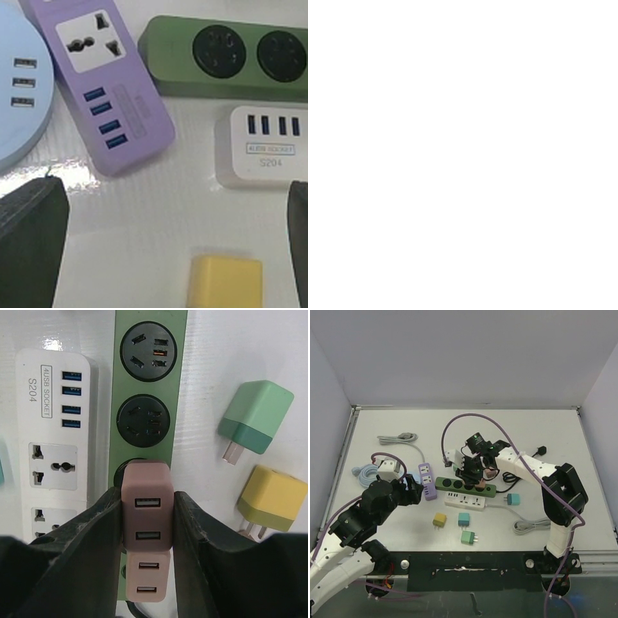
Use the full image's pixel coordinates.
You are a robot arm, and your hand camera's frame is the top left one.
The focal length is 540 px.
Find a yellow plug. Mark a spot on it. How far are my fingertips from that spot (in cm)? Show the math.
Where the fingertips would meet: at (175, 187), depth ~ 15.0 cm
Yellow plug: at (226, 296), depth ~ 31.7 cm
Ahead = object depth - fingertip depth = 31.7 - 15.0 = 16.7 cm
Right of the fingertips ~ 2.5 cm
Down from the fingertips ~ 8.2 cm
Total distance = sqrt(ahead**2 + right**2 + down**2) = sqrt(16.7**2 + 2.5**2 + 8.2**2) = 18.8 cm
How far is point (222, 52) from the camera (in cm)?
35.1
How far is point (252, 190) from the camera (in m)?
0.36
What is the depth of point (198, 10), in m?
0.39
